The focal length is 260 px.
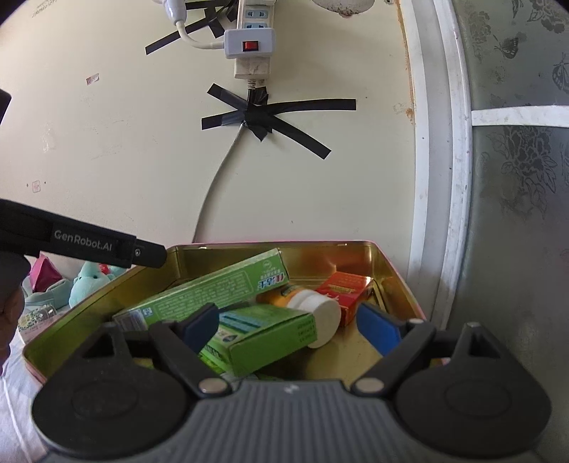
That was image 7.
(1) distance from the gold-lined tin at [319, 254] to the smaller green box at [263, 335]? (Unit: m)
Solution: 0.203 m.
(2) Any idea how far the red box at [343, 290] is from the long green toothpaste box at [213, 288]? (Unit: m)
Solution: 0.157 m.
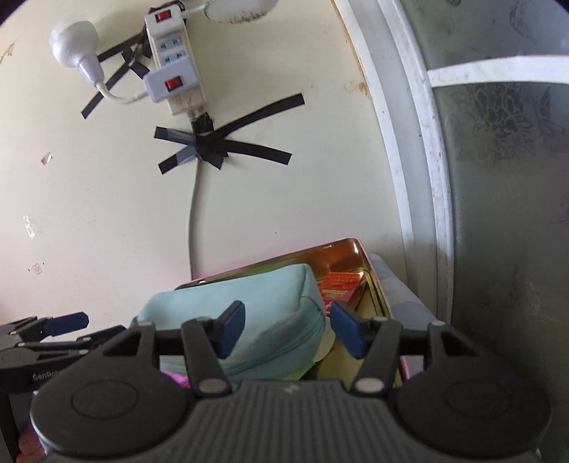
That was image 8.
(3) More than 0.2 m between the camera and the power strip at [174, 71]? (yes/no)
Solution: Yes.
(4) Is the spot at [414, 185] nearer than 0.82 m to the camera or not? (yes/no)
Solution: Yes.
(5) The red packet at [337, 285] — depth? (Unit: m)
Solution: 0.356 m.
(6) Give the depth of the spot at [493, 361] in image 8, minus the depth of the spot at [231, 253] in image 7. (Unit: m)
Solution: -0.337 m.
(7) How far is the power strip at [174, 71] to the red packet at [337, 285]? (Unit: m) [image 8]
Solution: 0.355 m.
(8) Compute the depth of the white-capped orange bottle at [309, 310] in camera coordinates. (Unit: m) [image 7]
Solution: 0.233 m.
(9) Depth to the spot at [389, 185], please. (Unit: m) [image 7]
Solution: 0.409 m.
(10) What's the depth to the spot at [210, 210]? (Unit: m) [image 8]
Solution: 0.400 m.
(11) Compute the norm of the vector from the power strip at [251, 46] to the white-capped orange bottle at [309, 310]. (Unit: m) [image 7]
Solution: 0.328 m.
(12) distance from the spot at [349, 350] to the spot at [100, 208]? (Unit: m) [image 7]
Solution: 0.469 m.
